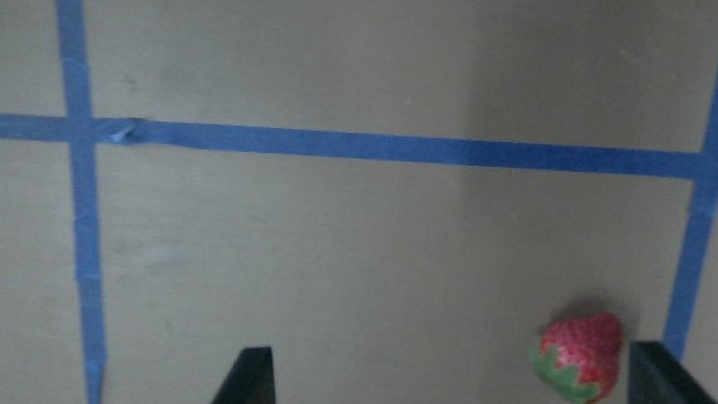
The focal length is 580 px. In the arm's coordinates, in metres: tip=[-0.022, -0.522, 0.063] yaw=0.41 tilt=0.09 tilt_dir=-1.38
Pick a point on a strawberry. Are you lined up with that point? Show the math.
Strawberry: pixel (575, 359)
Where the gripper would land: (439, 260)
Gap right in the picture ≈ 0.047 m
Gap up in the picture ≈ -0.029 m
Picture right, in the arm's axes = (cos(yaw), sin(yaw)) = (cos(0.41), sin(0.41)) = (0.917, 0.399)
Picture up, in the arm's axes = (-sin(yaw), cos(yaw)) = (-0.399, 0.917)
Move = gap right · picture right + gap up · picture up = 0.047 · (0.917, 0.399) + (-0.029) · (-0.399, 0.917) = (0.055, -0.008) m
Goal = tip + move = (-0.022, -0.522) + (0.055, -0.008) = (0.033, -0.530) m
Length of the move = √(0.055² + (-0.008)²) = 0.056 m
Lined up (within 0.02 m)? 0.056 ≥ 0.02, so no
